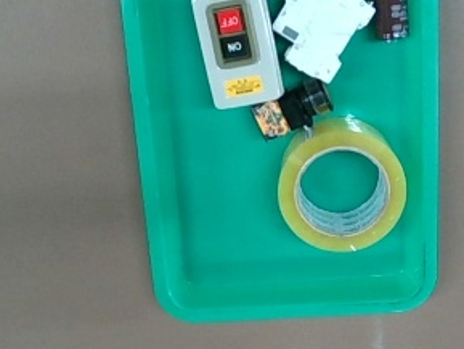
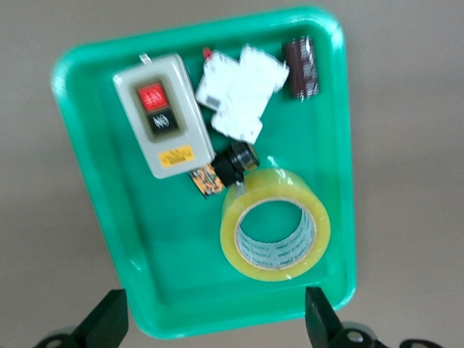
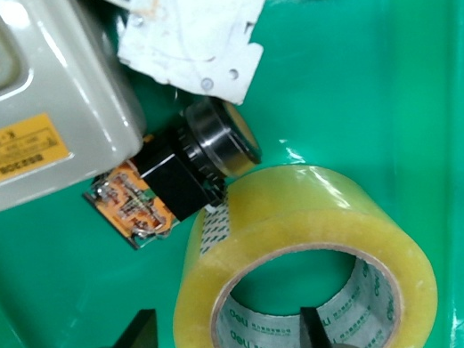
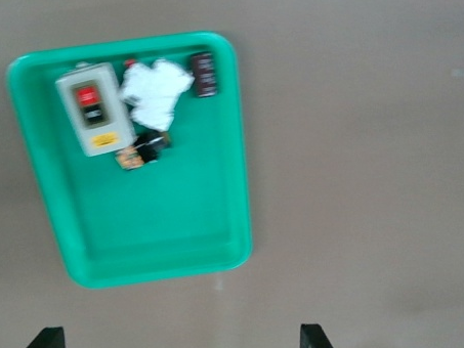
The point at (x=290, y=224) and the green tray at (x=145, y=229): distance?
21.6 cm.
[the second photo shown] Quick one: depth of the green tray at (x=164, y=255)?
35.8 cm.
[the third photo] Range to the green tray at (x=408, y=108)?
15.1 cm.
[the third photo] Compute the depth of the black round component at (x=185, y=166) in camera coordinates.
13.2 cm.
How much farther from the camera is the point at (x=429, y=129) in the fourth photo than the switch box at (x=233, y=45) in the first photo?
7.5 cm.
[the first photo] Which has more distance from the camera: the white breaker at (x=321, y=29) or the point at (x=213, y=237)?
The point at (x=213, y=237).
